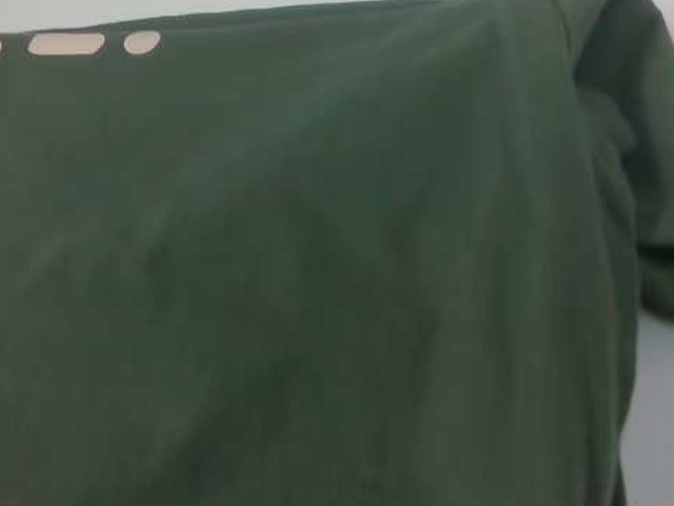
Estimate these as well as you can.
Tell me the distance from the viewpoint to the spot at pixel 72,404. about 227 mm
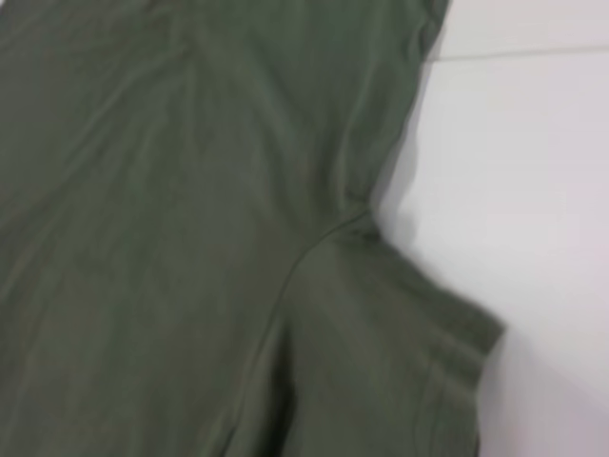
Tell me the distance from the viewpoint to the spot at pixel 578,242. about 286 mm
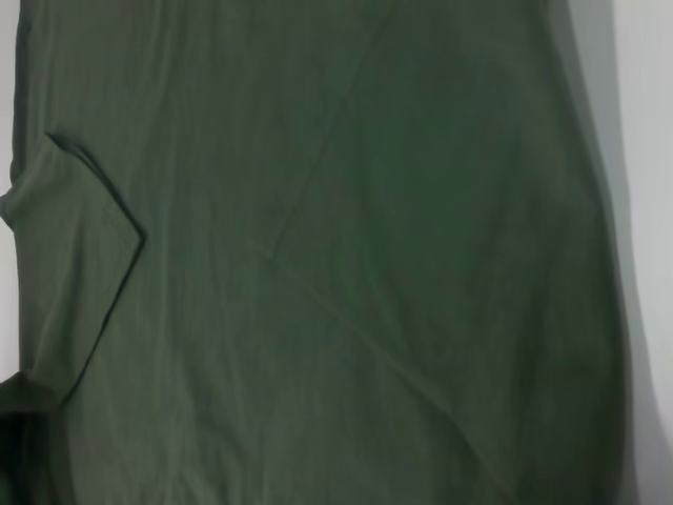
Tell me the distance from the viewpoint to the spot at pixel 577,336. about 200 mm
